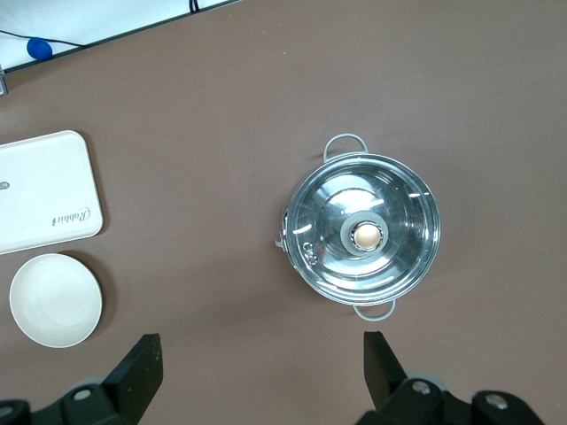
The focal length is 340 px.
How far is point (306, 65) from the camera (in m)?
0.651
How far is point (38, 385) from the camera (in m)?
0.747
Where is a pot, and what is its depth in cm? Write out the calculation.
Location: (361, 230)
Opposite edges: (298, 185), (426, 272)
Size in the image = √((426 - 298)² + (272 - 185)²) = 155 px
Real size ≈ 24.5 cm
Depth = focal length × real size / size in the image = 340 × 24.5 / 155 = 53.7 cm
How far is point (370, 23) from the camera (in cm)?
63.6
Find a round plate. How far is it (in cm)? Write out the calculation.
Location: (56, 297)
Opposite edges: (55, 254), (55, 347)
Size in the image = 347 - 254 = 93 px
Real size ≈ 19.8 cm
Depth = focal length × real size / size in the image = 340 × 19.8 / 93 = 72.4 cm
